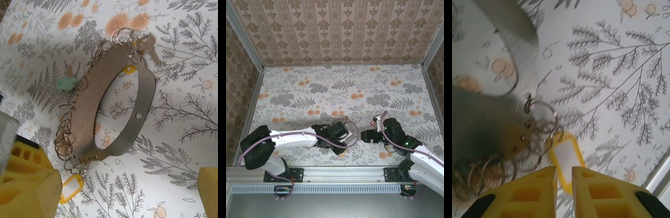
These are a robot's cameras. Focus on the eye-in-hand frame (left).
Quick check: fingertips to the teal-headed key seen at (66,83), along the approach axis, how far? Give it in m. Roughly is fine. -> 0.21
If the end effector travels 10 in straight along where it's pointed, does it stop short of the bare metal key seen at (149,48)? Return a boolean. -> False
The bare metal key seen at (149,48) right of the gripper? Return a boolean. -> True
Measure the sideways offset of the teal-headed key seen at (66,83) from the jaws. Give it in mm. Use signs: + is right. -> -101
